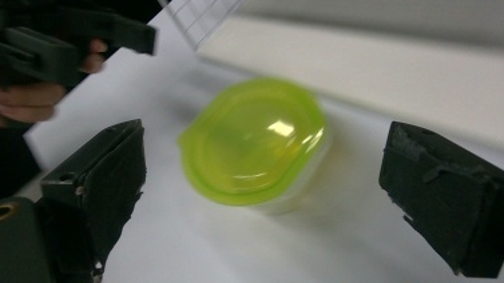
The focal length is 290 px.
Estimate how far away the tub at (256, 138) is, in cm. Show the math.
Physical size ~ 9.8 cm
Edge pixels: (221, 204), (285, 82)
Apparent size = sqrt((285 - 221)**2 + (204 - 82)**2) = 138 px
Distance = focal length * physical size / apparent size = 290 * 9.8 / 138 = 20.6 cm
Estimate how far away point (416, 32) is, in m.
0.251
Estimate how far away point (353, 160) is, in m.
0.223
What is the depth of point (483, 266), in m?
0.064
